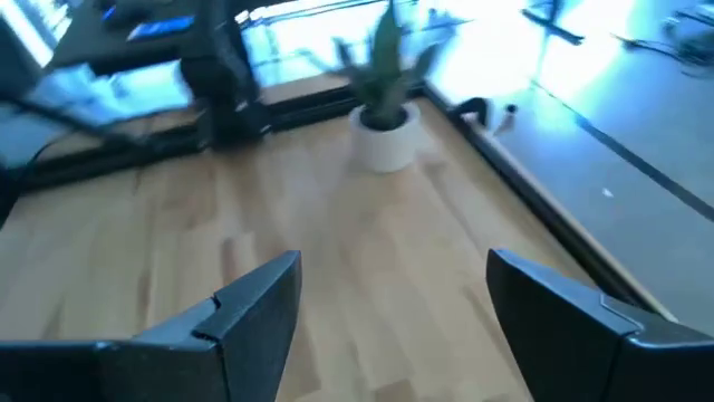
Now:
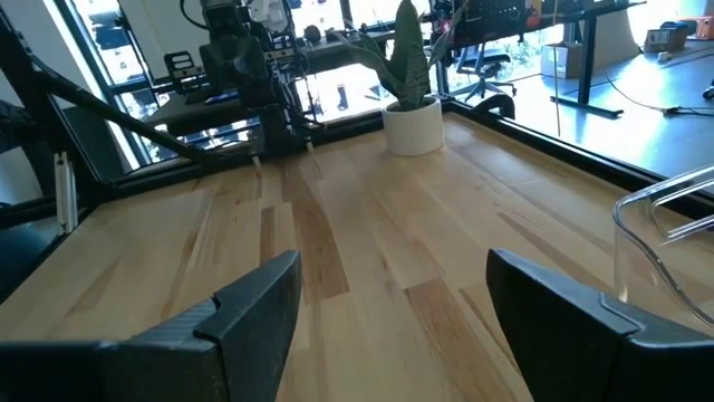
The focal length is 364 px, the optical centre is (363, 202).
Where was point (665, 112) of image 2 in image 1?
[627, 44]
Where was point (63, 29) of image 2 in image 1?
out of view
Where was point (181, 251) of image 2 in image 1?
[135, 304]
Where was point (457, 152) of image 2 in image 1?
[429, 177]
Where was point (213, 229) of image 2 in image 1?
[168, 269]
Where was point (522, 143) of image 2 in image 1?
[495, 171]
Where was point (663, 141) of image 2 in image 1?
[617, 81]
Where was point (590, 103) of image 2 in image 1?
[556, 22]
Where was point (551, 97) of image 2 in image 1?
[521, 10]
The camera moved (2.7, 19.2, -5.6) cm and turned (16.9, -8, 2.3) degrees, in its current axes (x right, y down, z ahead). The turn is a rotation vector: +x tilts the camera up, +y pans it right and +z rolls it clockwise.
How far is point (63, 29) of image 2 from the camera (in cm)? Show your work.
In image 1: out of view, so can't triangulate
Depth by eye ≈ 282.6 cm
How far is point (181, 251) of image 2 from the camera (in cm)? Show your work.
In image 1: (135, 304)
Lens distortion: small
Without the rotation = (135, 304) rotated by (-16.9, 8, -2.3) degrees = (182, 430)
Disparity in y = 430 - 251 = 179 px
Pixels from centre = 430 - 202 = 228 px
Depth = (focal length * move down - pixels from centre * move ahead) / disparity = (364 * 19.2 - 228 * (-5.6)) / 179 = (6988.8 - (-1276.8)) / 179 = 8265.6 / 179 = 46.2 cm
